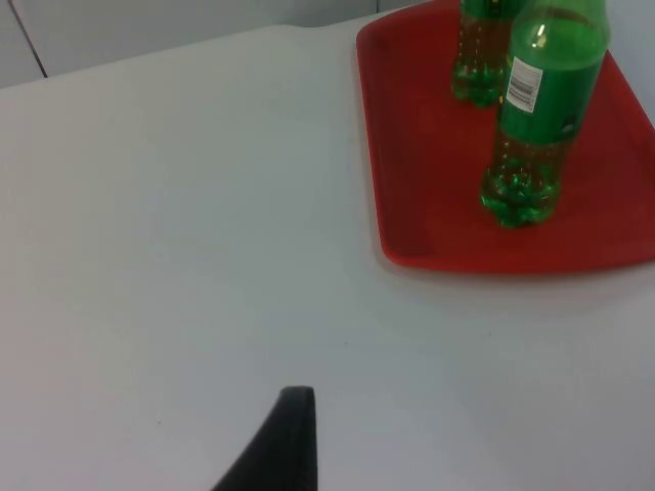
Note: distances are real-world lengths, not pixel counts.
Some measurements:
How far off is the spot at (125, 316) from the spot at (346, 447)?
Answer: Approximately 199 mm
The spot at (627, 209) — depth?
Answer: Approximately 520 mm
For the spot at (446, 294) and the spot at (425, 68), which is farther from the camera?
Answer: The spot at (425, 68)
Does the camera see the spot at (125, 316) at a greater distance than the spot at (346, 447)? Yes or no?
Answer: Yes
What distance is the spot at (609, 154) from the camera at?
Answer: Approximately 562 mm
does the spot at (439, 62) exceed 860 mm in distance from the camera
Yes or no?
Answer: No
